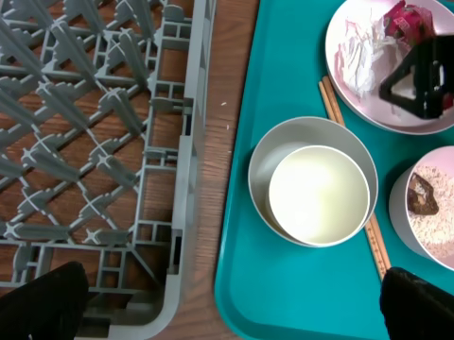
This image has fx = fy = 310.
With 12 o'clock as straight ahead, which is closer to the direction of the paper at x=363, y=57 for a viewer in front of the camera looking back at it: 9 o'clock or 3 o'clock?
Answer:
9 o'clock.
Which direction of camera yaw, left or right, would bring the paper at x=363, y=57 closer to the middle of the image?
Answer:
Right.
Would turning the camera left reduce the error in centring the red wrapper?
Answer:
No.
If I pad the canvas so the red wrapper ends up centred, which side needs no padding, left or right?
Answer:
Left.
